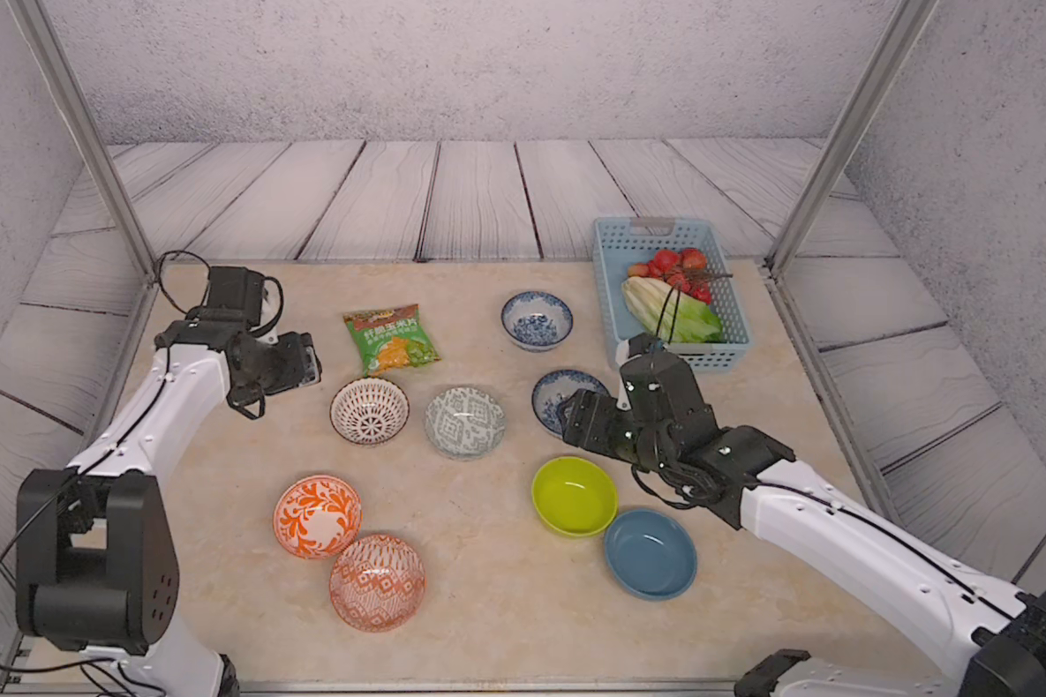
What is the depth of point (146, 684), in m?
0.538
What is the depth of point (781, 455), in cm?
57.7
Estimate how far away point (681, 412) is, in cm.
62.6
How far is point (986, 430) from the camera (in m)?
0.823
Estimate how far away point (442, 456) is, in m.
0.965
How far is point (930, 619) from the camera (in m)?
0.442
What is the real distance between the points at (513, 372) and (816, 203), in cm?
59.7
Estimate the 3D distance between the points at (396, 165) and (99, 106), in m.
0.468
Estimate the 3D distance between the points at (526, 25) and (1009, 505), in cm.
85.5
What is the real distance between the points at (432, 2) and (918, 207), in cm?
73.2
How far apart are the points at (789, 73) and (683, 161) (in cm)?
19.3
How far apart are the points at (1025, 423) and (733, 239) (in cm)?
55.5
